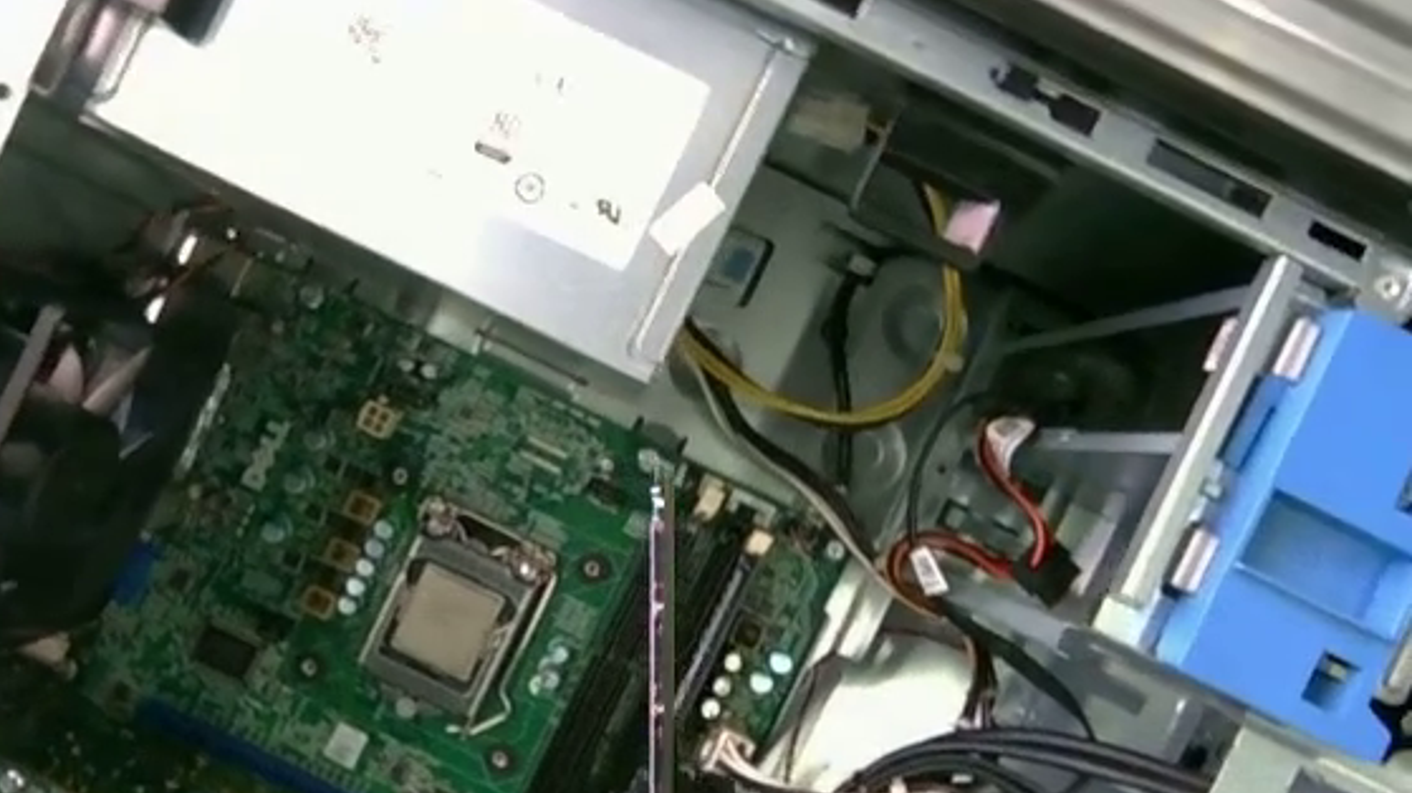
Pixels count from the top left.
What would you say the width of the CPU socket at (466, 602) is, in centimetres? 5.0 cm.
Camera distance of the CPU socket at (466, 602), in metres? 0.347 m.
